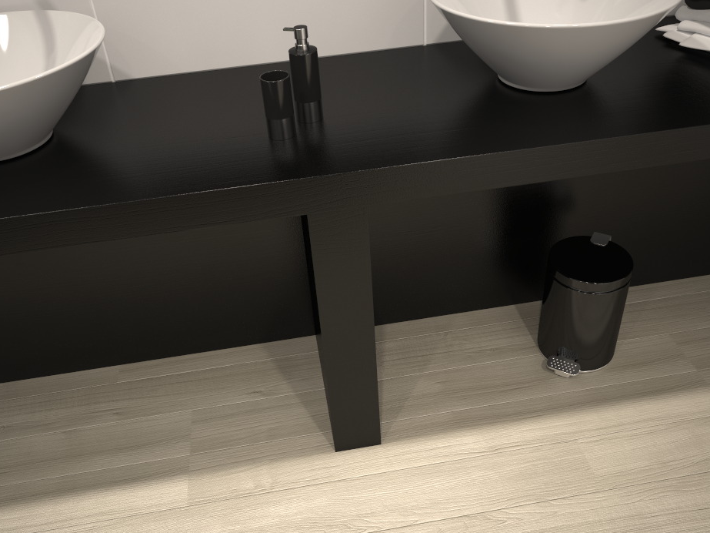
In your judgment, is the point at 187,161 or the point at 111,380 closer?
the point at 187,161

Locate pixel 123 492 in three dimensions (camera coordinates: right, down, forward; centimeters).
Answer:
(-60, 59, 178)

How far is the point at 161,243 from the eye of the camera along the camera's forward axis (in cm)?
192

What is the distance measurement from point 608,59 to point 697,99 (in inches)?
8.9

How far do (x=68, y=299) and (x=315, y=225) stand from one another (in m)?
0.96

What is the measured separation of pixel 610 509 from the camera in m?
1.67

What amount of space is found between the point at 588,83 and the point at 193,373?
1393 mm

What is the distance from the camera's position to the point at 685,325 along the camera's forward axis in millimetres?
2156

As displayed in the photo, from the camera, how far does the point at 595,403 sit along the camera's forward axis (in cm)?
193

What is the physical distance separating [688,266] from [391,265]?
3.38 ft

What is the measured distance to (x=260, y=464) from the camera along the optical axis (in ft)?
6.00

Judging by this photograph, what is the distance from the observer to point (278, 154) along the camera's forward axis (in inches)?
55.9

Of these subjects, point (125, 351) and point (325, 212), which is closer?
point (325, 212)

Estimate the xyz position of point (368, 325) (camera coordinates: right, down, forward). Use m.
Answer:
(0.03, 0.14, 1.60)

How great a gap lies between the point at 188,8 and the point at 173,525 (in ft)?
4.28

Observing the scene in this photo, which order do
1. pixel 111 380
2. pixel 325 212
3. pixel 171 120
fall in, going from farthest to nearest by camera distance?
pixel 111 380 > pixel 171 120 > pixel 325 212

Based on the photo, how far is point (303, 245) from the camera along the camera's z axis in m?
2.00

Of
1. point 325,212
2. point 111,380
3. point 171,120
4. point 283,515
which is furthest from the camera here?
point 111,380

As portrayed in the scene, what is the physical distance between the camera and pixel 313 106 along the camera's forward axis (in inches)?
59.5

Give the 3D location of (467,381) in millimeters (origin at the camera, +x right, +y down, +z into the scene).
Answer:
(331, 339, 2021)

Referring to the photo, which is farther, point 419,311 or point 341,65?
point 419,311

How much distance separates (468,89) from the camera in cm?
163

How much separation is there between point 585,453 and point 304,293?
0.91 meters
